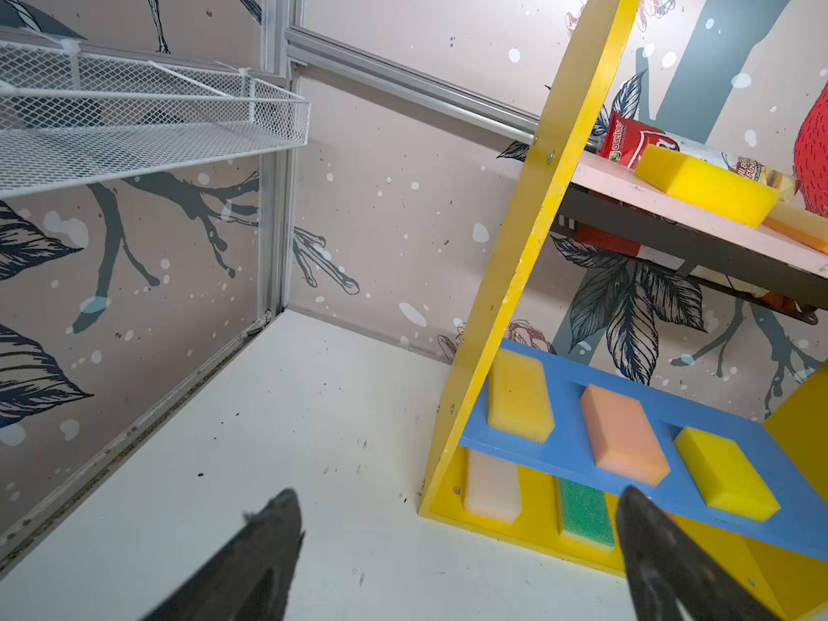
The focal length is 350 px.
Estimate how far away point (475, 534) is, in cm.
43.5
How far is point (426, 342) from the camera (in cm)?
71.8
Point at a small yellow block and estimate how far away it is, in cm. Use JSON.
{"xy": [736, 492], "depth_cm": 37.6}
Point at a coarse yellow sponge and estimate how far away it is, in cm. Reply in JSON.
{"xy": [522, 417], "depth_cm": 37.9}
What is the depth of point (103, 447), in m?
0.430
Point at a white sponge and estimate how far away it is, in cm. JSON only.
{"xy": [491, 501], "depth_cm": 43.5}
